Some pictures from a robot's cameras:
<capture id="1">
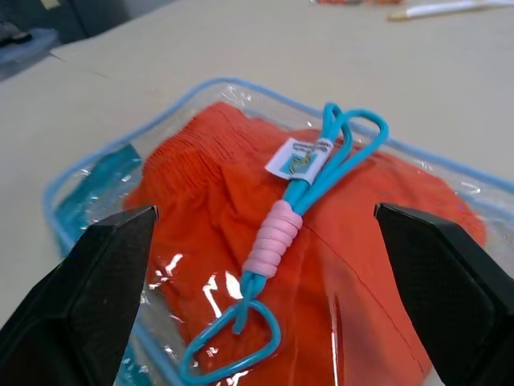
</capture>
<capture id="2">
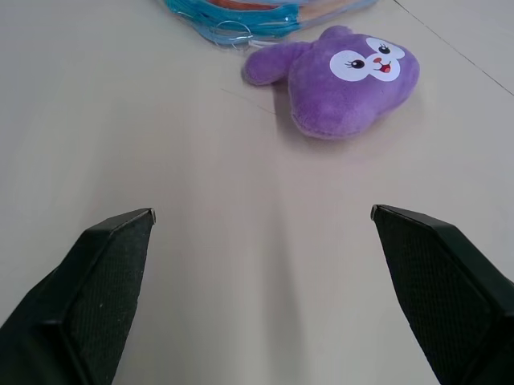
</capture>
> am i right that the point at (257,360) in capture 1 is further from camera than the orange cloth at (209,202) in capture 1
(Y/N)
N
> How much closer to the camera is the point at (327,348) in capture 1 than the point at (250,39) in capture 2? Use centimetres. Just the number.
17.0
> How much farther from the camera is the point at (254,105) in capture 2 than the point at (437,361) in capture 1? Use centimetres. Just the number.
18.0
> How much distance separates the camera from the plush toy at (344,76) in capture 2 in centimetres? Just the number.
20.4
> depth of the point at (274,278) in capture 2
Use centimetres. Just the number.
18.9
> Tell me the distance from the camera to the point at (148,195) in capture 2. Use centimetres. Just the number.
20.8
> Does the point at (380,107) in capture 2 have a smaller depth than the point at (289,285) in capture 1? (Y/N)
N
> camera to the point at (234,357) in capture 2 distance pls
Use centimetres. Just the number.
16.7
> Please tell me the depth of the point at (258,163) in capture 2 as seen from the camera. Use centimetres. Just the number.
22.6
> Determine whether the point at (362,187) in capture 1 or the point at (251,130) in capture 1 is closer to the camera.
point at (362,187) in capture 1
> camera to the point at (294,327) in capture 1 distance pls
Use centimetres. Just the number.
11.4
